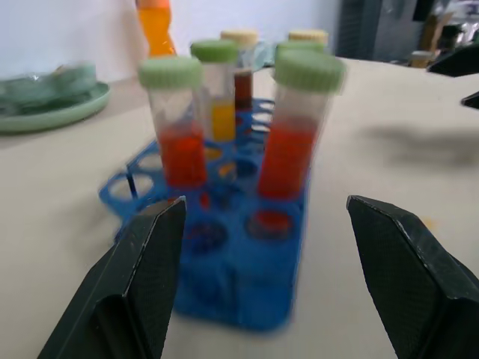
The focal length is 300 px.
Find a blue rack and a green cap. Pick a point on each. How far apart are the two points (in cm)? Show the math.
Blue rack: pixel (238, 265), depth: about 13.1 cm
Green cap: pixel (175, 72), depth: about 15.1 cm
Offset in the image plane: about 9.9 cm
Depth offset = 15.1 - 13.1 = 2.0 cm
Straight-line distance = sqrt(offset in the image plane^2 + depth offset^2) = sqrt(9.9^2 + 2.0^2) = 10.1 cm
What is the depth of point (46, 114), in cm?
38.0
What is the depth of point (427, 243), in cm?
6.7
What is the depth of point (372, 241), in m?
0.085
